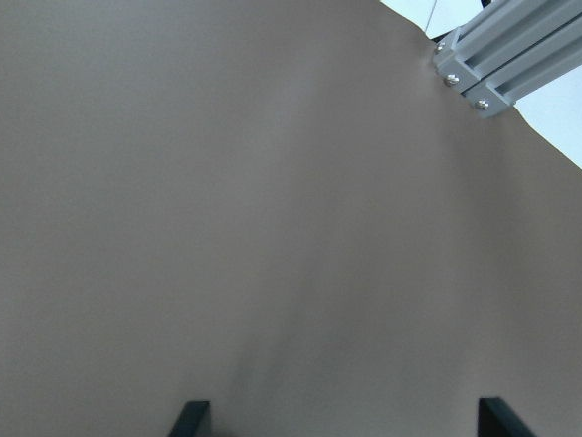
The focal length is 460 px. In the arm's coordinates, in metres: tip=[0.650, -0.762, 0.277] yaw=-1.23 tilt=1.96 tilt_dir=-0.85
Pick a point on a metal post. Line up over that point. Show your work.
Metal post: at (505, 60)
Going straight down, the gripper lands at: (344, 405)
Error right in the picture ≈ 0.249 m
Error up in the picture ≈ -0.094 m (as if seen from straight overhead; perspective puts the point's pixel above the landing spot)
Picture right, in the arm's axes = (cos(yaw), sin(yaw)) = (cos(-1.23), sin(-1.23)) = (0.334, -0.942)
Picture up, in the arm's axes = (-sin(yaw), cos(yaw)) = (0.942, 0.334)
Move = error right · picture right + error up · picture up = 0.249 · (0.334, -0.942) + (-0.094) · (0.942, 0.334) = (-0.005, -0.266) m
Goal = tip + move = (0.650, -0.762) + (-0.005, -0.266) = (0.645, -1.028) m
Distance to move = √((-0.005)² + (-0.266)²) = 0.266 m
Lined up before the move (within 0.02 m)? 0.266 ≥ 0.02, so no
